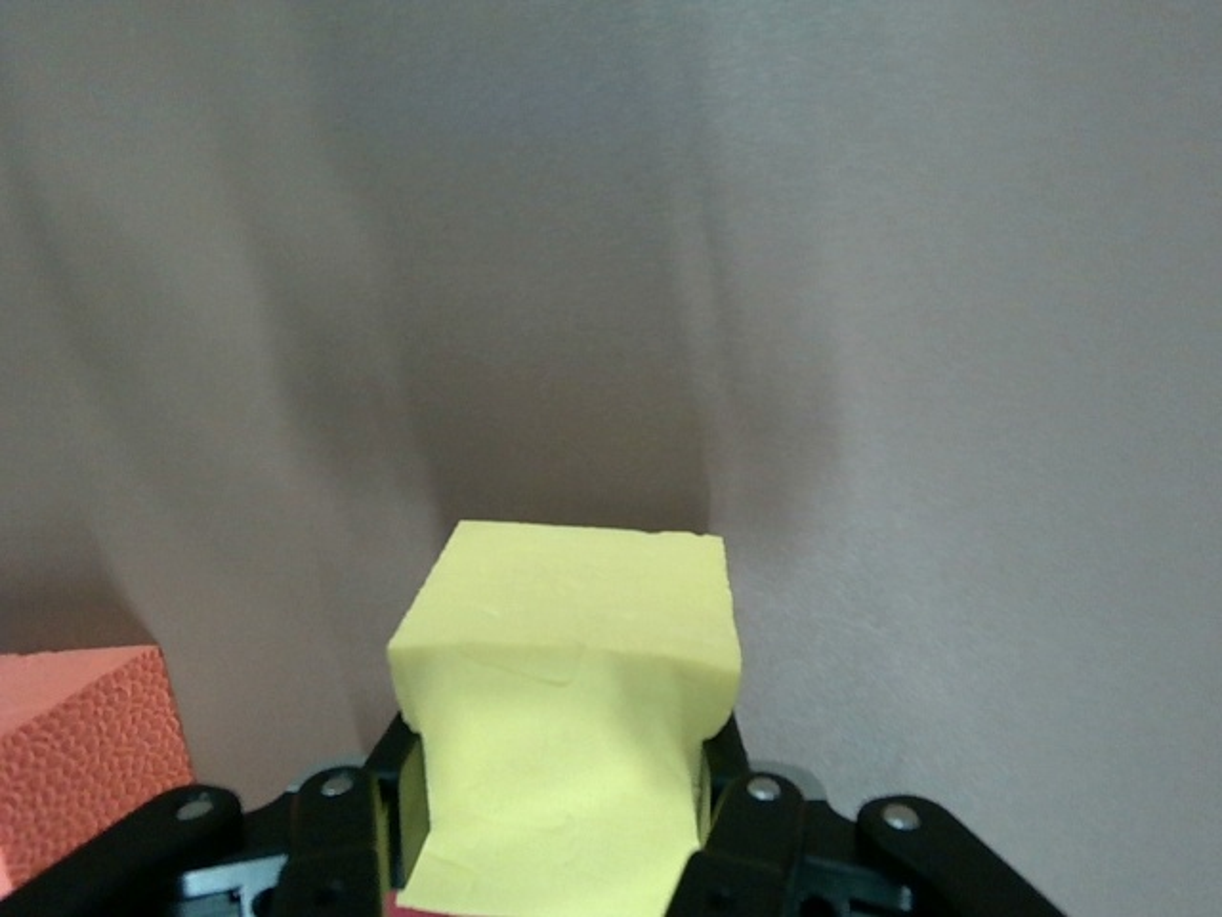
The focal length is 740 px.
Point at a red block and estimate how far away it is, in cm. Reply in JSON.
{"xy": [90, 730], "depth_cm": 20.3}
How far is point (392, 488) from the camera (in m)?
0.205
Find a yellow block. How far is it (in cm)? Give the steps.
Position in the image: (566, 660)
Endpoints: (407, 719), (726, 719)
Size in the image = 726 − 407 = 319 px
Actual size ≈ 5.7 cm
Distance = focal length × actual size / size in the image = 740 × 5.7 / 319 = 13.2 cm
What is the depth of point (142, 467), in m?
0.216
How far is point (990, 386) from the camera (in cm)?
17.8
